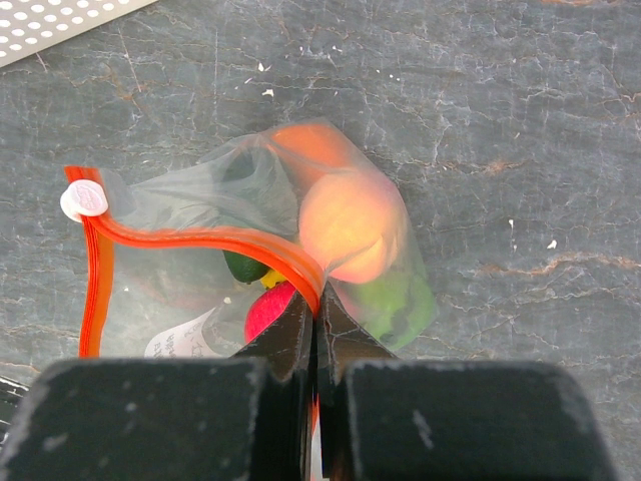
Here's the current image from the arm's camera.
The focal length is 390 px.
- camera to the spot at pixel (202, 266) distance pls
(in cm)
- About 37.5 centimeters
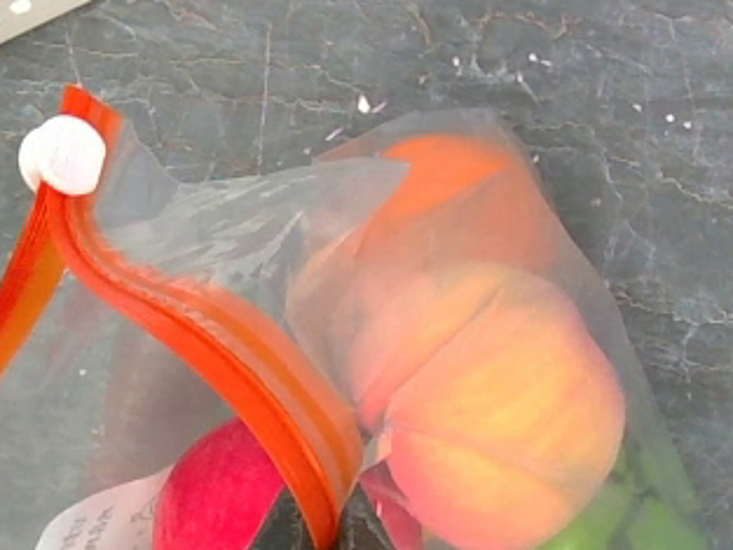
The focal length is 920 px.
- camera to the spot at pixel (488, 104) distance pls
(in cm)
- About 39.0 centimeters
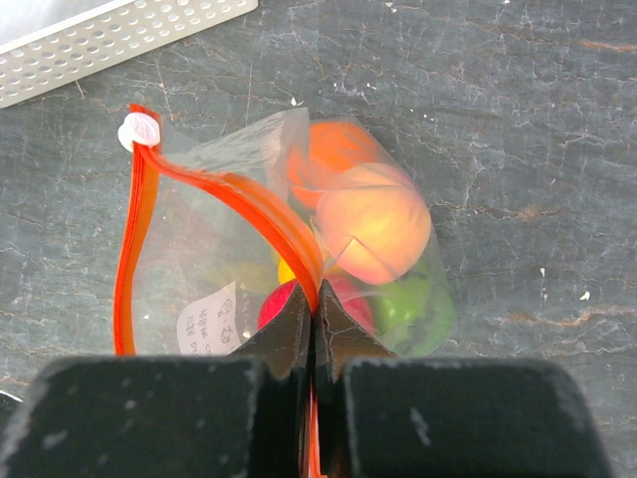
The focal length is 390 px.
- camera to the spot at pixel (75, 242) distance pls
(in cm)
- About 36.9 centimeters
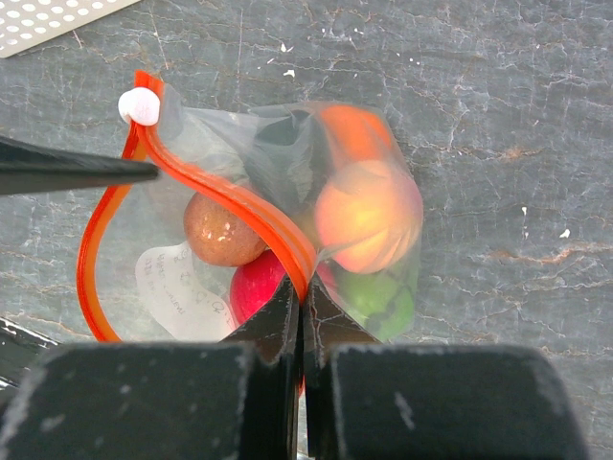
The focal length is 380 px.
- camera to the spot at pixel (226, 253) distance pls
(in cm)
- About 24.2 centimeters
